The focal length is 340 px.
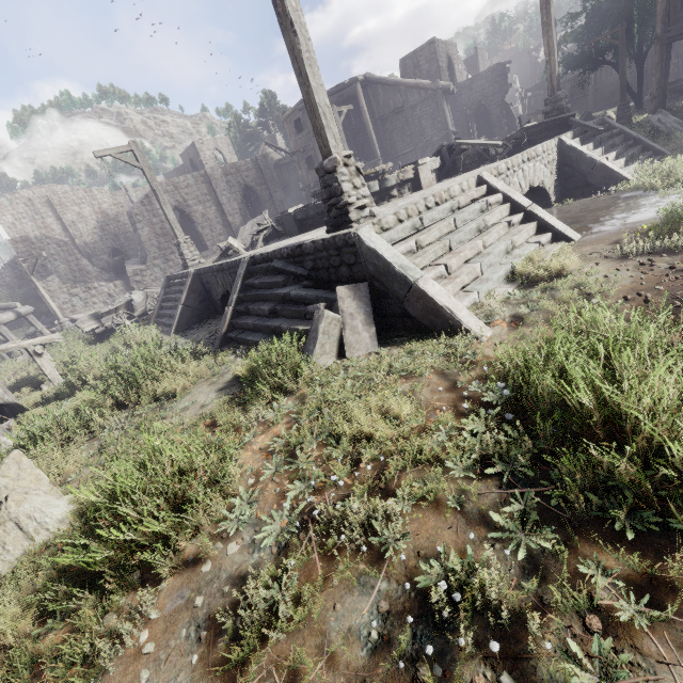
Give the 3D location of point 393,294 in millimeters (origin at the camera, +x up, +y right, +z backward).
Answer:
(711, 775, -5113)

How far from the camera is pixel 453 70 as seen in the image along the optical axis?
37.2 metres

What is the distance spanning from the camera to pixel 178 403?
5562 millimetres

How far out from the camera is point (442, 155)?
522 inches

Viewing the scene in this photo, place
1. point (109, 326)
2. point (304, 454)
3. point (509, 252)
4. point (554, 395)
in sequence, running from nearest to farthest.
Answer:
point (554, 395), point (304, 454), point (509, 252), point (109, 326)

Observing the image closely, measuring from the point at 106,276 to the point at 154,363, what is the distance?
3318 cm

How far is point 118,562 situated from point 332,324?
347 centimetres

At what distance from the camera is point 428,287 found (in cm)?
471

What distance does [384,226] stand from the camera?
5.48 meters

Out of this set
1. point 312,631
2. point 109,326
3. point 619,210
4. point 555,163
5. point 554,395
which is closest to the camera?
point 312,631

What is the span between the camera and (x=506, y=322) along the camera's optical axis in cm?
455

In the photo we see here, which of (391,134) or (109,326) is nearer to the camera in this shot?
(109,326)

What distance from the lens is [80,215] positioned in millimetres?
39156

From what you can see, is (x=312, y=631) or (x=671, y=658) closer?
(x=671, y=658)

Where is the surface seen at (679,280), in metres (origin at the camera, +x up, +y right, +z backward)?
(0.71, 3.93, -3.97)

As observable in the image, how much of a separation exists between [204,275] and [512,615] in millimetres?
11015

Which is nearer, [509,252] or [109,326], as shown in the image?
[509,252]

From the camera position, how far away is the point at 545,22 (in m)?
10.3

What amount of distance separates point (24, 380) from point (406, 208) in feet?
44.5

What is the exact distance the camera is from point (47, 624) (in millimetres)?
2561

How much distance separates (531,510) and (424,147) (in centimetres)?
2995

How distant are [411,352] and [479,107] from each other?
44.7m

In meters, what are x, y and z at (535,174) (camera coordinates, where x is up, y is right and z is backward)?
(4.15, 4.81, -8.48)
